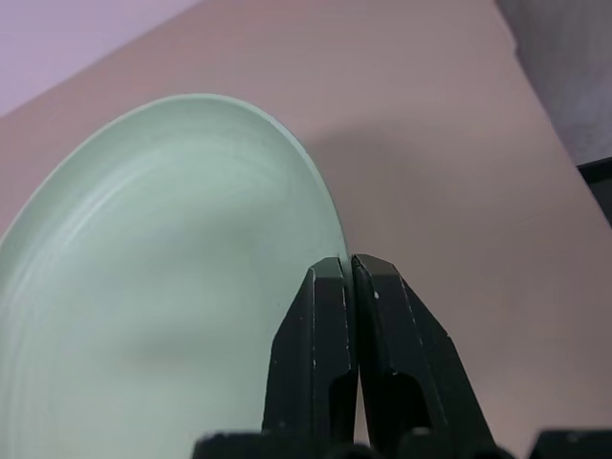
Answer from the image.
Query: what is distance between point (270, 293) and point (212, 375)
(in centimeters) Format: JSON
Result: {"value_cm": 3.4}
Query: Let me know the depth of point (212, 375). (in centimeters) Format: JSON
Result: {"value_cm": 12.4}
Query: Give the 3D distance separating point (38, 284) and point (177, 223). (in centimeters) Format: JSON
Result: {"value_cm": 8.7}
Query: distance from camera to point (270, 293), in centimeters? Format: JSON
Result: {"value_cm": 12.4}
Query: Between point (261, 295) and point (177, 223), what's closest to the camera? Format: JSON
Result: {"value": "point (261, 295)"}
